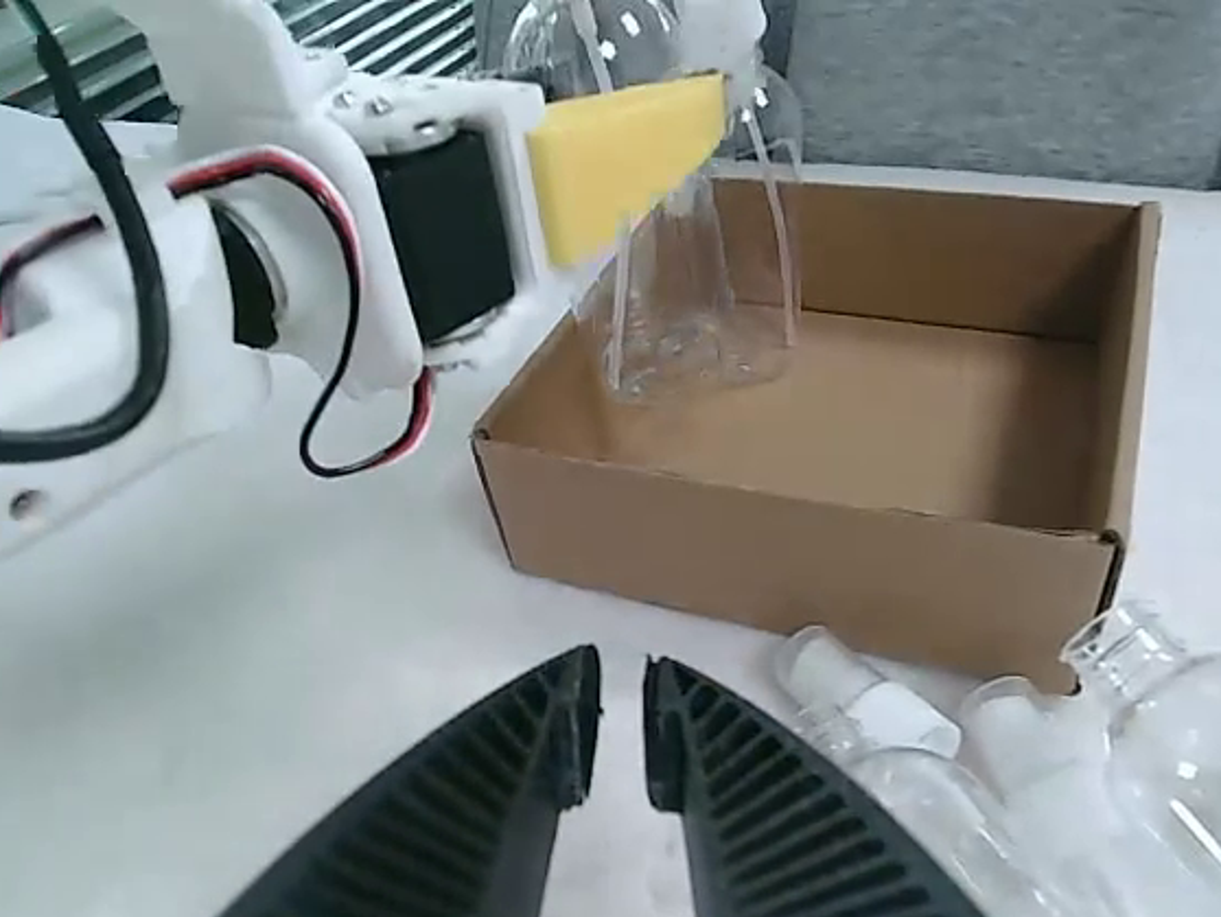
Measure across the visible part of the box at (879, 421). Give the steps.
Real size: about 15.2 cm
Edge pixels: (513, 381), (1137, 450)
Size in pixels = sqrt((1137 - 513)^2 + (450 - 381)^2) = 628 px
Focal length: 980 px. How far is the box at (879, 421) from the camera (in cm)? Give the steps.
Distance = focal length * real size / size in pixels = 980 * 15.2 / 628 = 23.7 cm
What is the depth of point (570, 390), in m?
0.286
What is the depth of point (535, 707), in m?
0.121
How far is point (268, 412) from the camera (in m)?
0.339
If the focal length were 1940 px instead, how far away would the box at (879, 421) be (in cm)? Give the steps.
Distance = focal length * real size / size in pixels = 1940 * 15.2 / 628 = 47.0 cm
